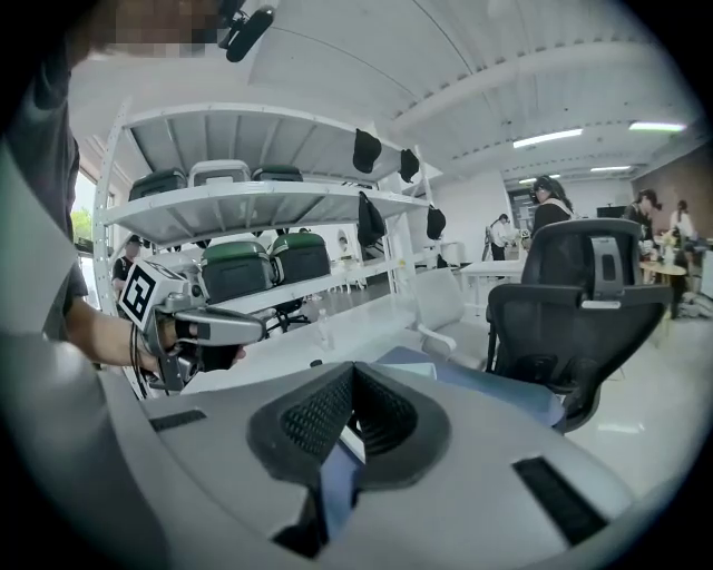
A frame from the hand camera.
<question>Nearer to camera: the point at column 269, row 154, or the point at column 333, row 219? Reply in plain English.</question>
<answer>Comparing how far the point at column 269, row 154 and the point at column 333, row 219 are from the camera, the nearer is the point at column 269, row 154.</answer>
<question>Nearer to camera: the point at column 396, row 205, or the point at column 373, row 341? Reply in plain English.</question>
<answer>Comparing how far the point at column 396, row 205 and the point at column 373, row 341 are from the camera, the nearer is the point at column 373, row 341.</answer>
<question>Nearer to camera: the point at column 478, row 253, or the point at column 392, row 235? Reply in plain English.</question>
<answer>Comparing how far the point at column 478, row 253 and the point at column 392, row 235 are from the camera, the nearer is the point at column 392, row 235.</answer>
